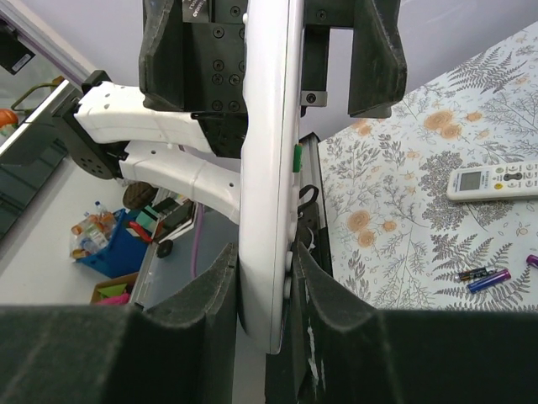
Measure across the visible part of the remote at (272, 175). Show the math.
Actual span ~ 1.7 cm
Edges: (240, 175), (291, 176)
Apparent span = sqrt((291 - 240)**2 + (176 - 175)**2) = 51 px
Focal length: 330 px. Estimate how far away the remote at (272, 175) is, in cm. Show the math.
Depth = focal length * actual span / apparent span = 330 * 1.7 / 51 = 11.0 cm
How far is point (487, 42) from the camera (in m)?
0.602
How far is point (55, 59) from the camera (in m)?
0.622
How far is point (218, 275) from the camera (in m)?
0.101
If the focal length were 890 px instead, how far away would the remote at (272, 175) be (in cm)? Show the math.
Depth = focal length * actual span / apparent span = 890 * 1.7 / 51 = 29.7 cm
